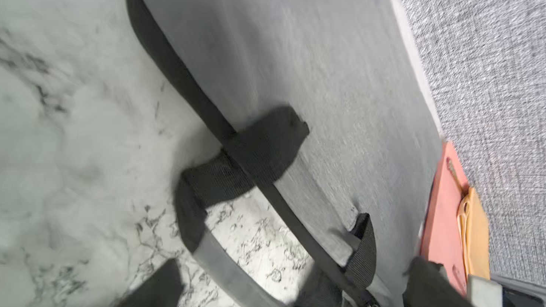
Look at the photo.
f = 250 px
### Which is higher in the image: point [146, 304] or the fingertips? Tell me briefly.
The fingertips are higher in the image.

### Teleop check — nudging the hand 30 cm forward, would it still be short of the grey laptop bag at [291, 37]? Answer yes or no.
No.

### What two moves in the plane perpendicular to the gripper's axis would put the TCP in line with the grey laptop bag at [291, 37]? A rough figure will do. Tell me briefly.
0 cm right and 6 cm up should do it.

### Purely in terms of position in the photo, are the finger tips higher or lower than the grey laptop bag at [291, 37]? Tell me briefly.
The finger tips are lower in the photo.

